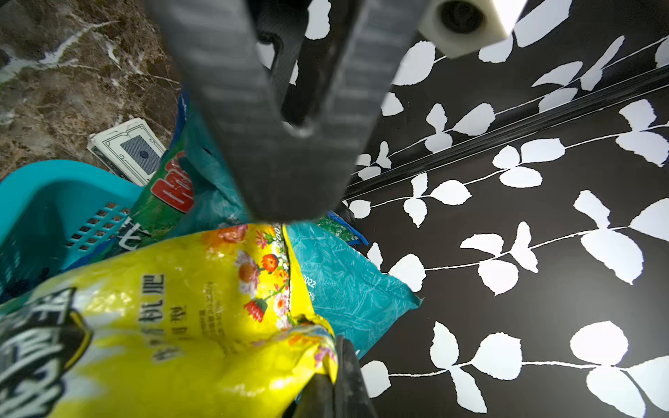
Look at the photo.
In this photo, does the spot at (518,327) lie less than 700 millimetres from the point the shot was taken from? Return a boolean.
true
In this picture, how far from the camera is the spot at (598,220)?
About 500 millimetres.
depth from camera for the spot at (600,18)
Its depth is about 443 millimetres.
quick q: the spot at (395,284) farther from cam than the spot at (561,82)? Return a boolean.
false
Estimate the distance between the camera and the spot at (522,302).
I'd estimate 511 millimetres.
Find the depth of the spot at (569,48).
Somewhere near 488 millimetres.
